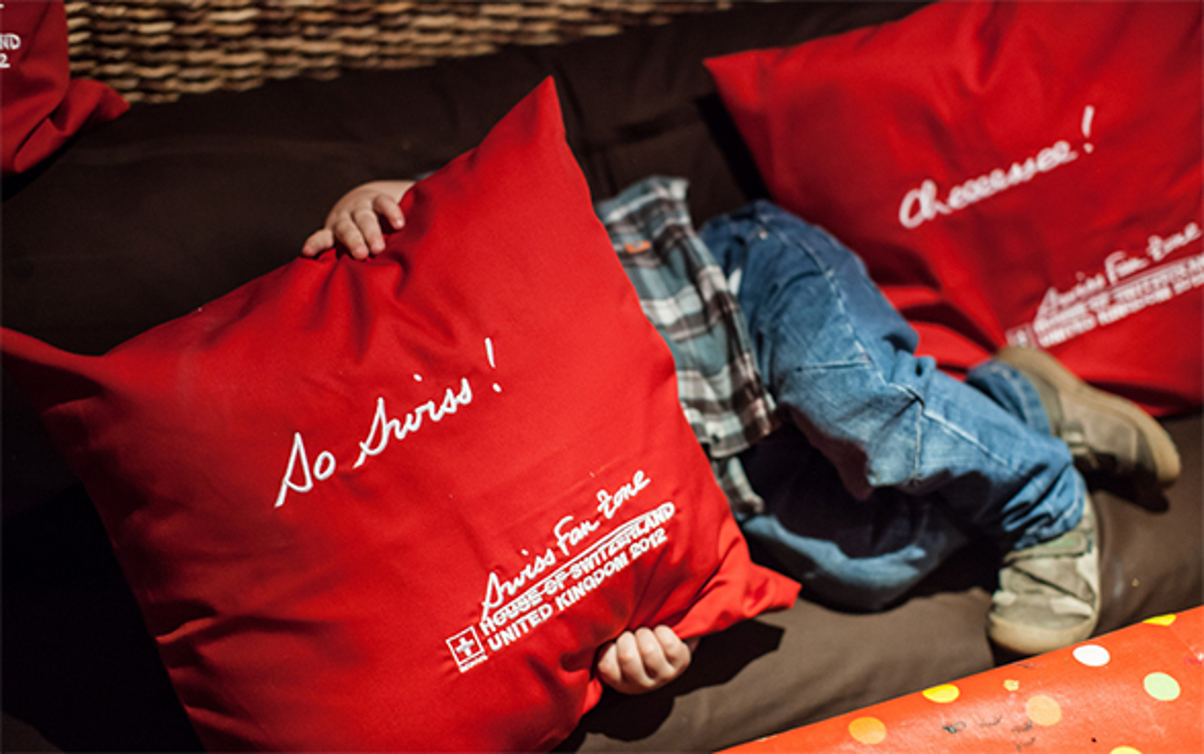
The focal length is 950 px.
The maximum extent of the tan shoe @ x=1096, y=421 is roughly 14.7 cm.
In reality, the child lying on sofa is 28.4 cm wide.
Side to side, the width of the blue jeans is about 19.2 cm.
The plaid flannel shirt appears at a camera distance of 61.5 cm.
